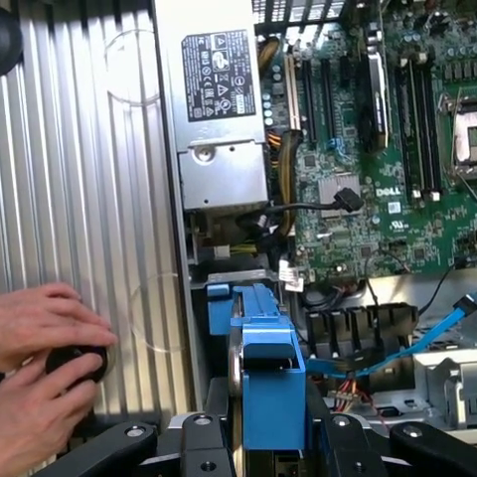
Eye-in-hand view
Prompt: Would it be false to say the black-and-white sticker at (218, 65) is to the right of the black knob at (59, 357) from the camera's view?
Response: no

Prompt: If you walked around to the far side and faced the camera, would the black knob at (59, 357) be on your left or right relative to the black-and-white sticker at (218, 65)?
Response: right

